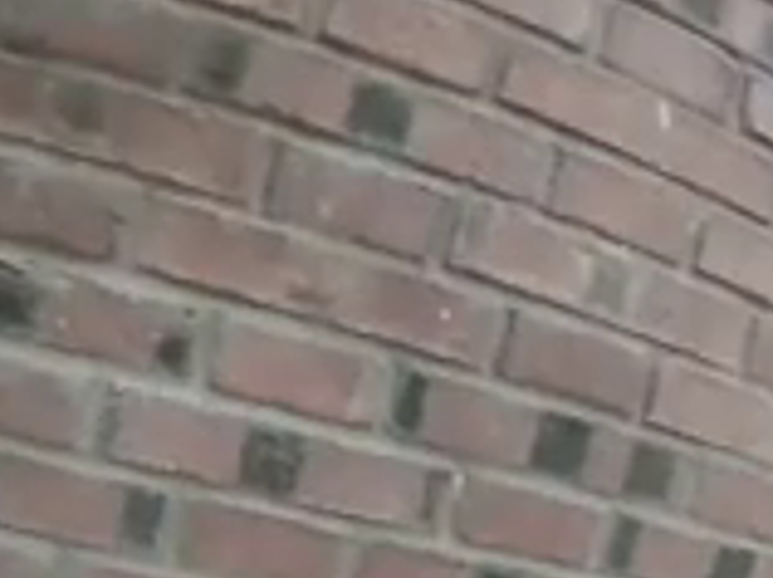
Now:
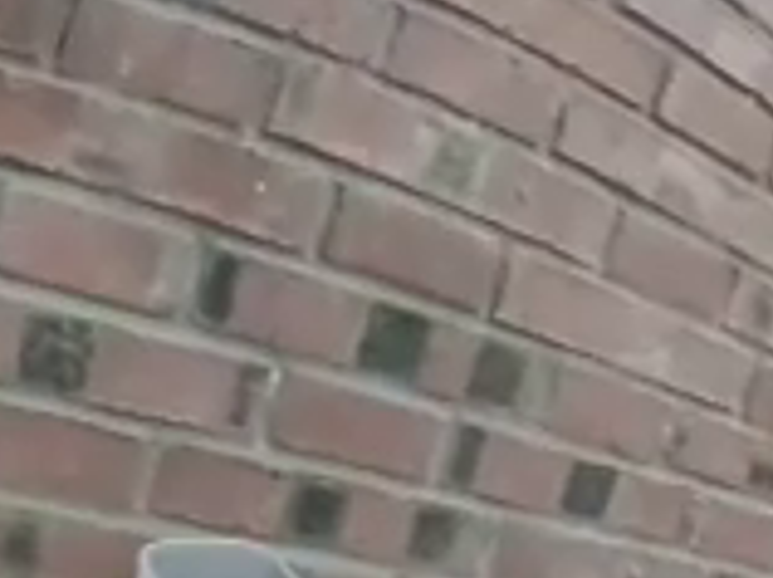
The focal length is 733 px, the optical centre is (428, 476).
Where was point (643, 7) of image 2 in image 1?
[768, 129]
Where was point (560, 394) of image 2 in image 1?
[705, 486]
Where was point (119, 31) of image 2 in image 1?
[319, 179]
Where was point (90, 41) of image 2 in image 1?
[294, 188]
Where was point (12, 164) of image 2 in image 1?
[229, 296]
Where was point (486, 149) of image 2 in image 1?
[637, 271]
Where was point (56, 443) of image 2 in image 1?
[270, 539]
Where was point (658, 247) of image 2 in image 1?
out of view
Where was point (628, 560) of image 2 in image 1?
out of view
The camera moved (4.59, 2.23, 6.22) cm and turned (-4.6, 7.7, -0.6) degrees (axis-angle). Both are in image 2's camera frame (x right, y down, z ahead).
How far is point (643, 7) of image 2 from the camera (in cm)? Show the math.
Match in image 1: (768, 129)
Lens distortion: too large to triangulate
Estimated depth: about 45.1 cm
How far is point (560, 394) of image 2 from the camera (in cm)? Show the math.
Match in image 1: (705, 486)
Lens distortion: too large to triangulate
Estimated depth: about 50.9 cm
